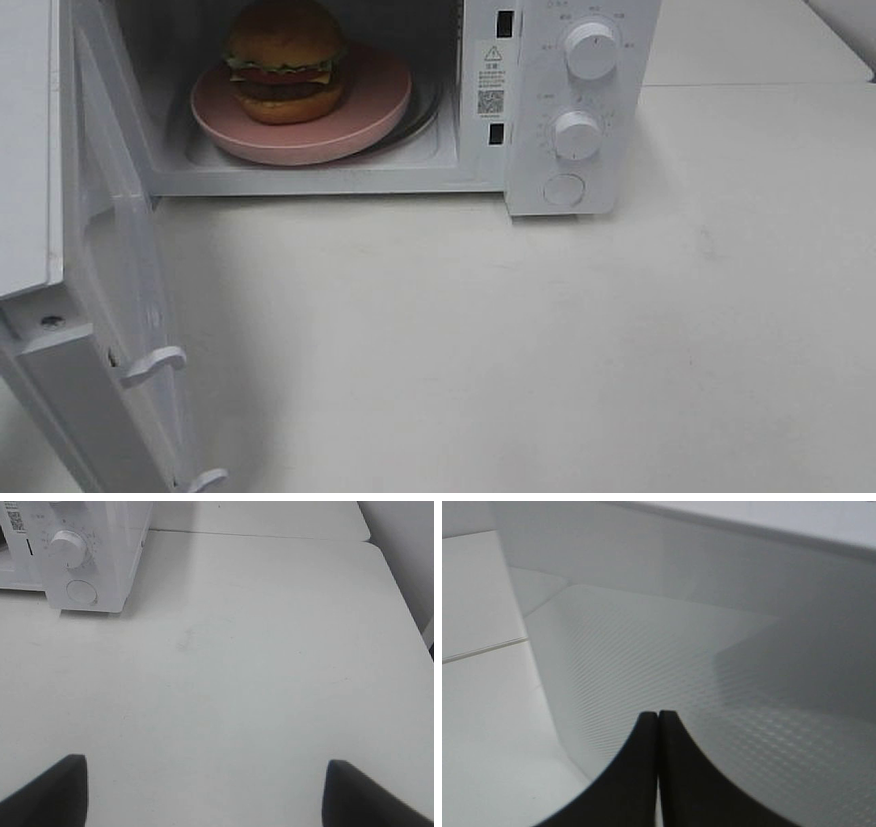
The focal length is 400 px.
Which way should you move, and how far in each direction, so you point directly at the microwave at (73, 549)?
left 14.1cm / up 4.7cm
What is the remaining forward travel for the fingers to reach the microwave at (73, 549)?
36.2cm
